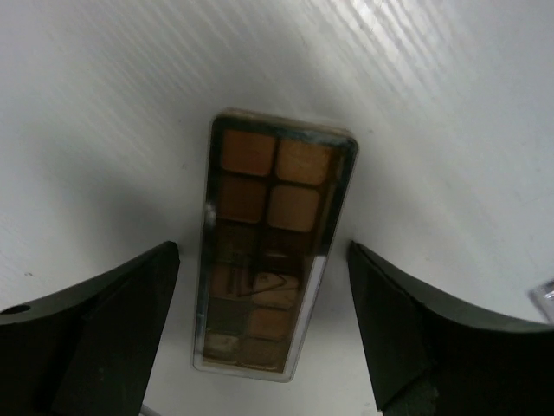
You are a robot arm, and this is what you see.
what is distance of the long brown eyeshadow palette to the camera
A rough figure will do. Say it as you would aloud.

Thirteen centimetres.

Before I do anything, I need to know how wide the long brown eyeshadow palette is. A rough figure will do. Say it as you would aloud.

Five centimetres.

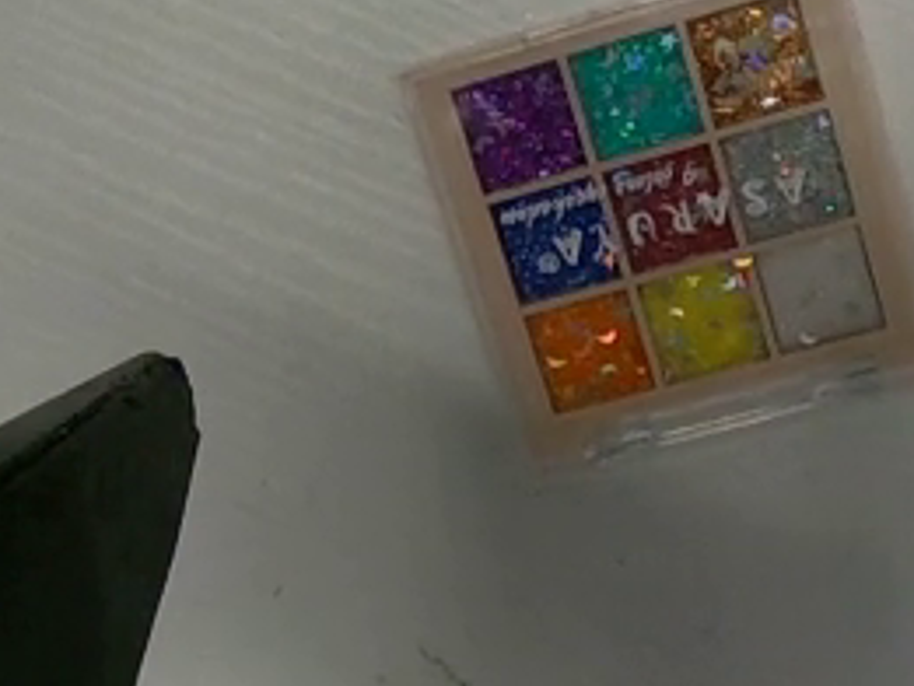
what is distance of the small square multicolour palette to the camera
A rough figure will do. Say it as you would aloud.

Twenty-two centimetres.

Before I do anything, I need to know how wide the small square multicolour palette is. A rough figure will do. Say it as you would aloud.

Seven centimetres.

